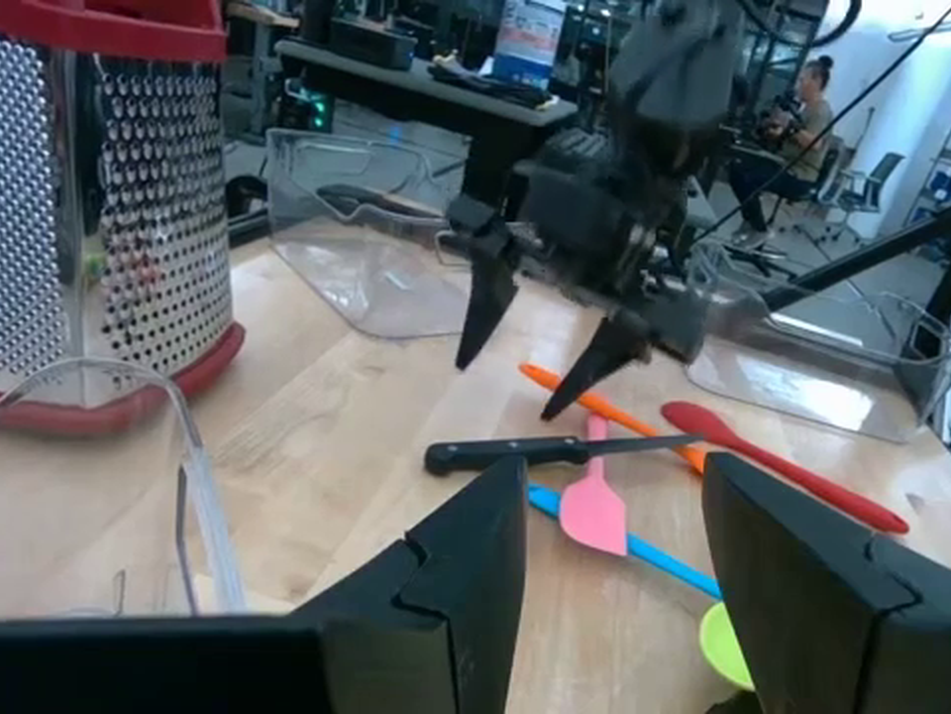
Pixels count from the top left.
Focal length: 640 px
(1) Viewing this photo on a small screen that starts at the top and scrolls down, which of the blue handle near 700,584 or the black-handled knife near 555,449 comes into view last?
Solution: the blue handle
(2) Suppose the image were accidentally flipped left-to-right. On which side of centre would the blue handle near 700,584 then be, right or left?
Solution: left
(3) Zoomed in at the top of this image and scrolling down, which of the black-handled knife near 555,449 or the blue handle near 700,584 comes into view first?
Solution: the black-handled knife
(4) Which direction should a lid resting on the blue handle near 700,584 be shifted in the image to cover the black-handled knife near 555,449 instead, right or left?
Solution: left
